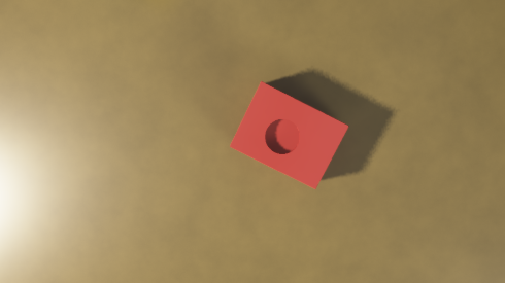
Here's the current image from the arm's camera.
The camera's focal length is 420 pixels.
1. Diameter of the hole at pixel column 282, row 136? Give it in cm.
About 3.8 cm
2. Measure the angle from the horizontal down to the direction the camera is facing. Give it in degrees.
About 85°
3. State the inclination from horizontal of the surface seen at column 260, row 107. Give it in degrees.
About 0°
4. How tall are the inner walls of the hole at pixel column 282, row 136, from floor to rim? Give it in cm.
About 1.0 cm
